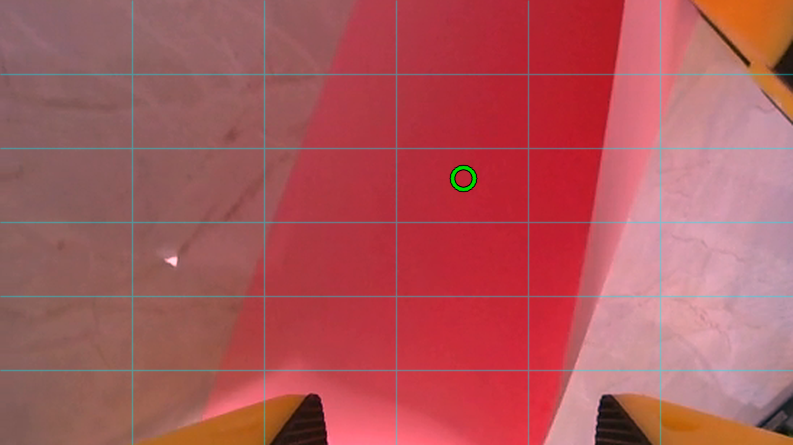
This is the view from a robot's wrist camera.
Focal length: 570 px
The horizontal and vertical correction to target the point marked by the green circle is 1 mm right and 28 mm up.
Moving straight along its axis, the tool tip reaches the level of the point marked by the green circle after 36 mm.
